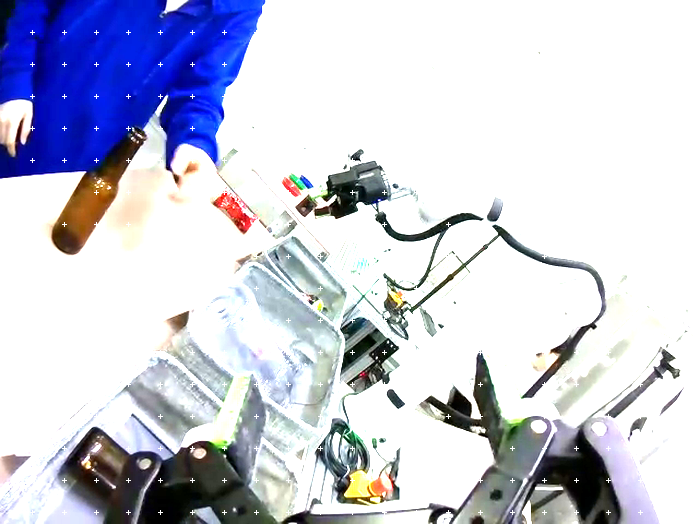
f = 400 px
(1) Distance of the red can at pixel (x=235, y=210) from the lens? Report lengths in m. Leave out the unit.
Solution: 0.96
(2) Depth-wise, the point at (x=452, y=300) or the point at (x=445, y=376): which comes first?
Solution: point at (x=445, y=376)
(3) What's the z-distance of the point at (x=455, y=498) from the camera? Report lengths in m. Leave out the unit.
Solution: 0.91
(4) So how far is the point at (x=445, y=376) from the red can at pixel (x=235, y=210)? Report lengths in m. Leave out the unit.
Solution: 0.65
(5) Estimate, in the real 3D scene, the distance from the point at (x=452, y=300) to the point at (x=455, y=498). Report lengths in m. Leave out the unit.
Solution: 2.35
